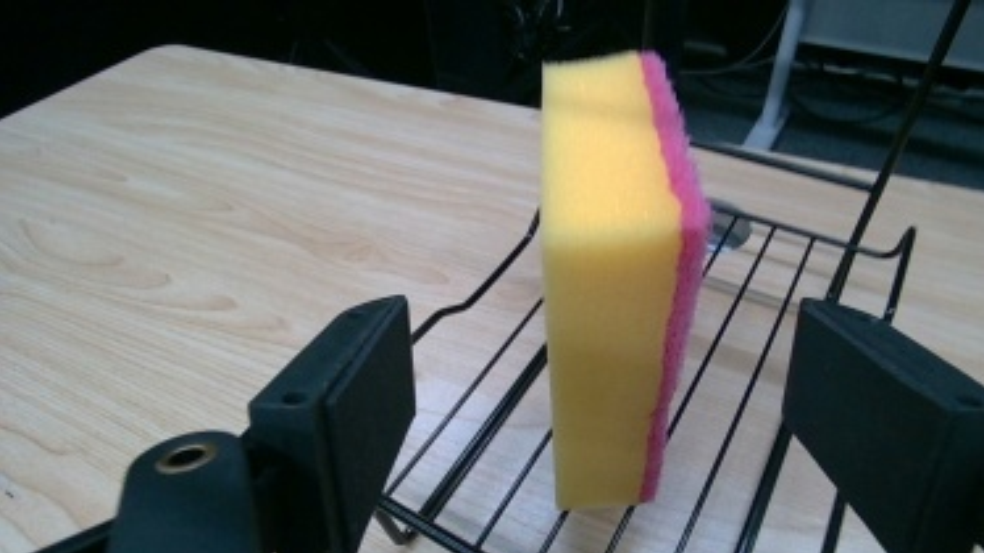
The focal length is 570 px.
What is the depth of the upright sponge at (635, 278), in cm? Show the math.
Actual size ≈ 2.9 cm
Endpoints: (546, 283), (701, 275)
Apparent size = sqrt((701 - 546)^2 + (283 - 275)^2) = 155 px
Distance = focal length * actual size / apparent size = 570 * 2.9 / 155 = 10.7 cm
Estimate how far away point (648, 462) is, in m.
0.15
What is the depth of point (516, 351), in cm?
26.7
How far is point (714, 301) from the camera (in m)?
0.28
